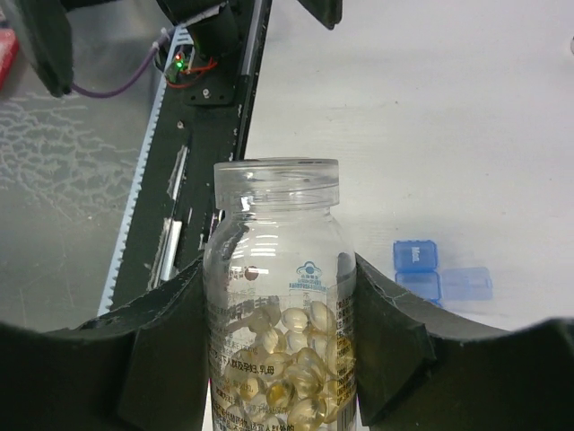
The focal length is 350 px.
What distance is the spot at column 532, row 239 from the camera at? 33.0 cm or so.
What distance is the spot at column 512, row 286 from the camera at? 32.1 cm or so.
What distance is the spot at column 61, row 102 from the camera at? 50.8 cm or so.
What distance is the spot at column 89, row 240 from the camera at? 42.2 cm or so.
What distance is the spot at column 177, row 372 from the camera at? 8.4 cm or so.
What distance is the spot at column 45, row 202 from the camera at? 45.2 cm or so.
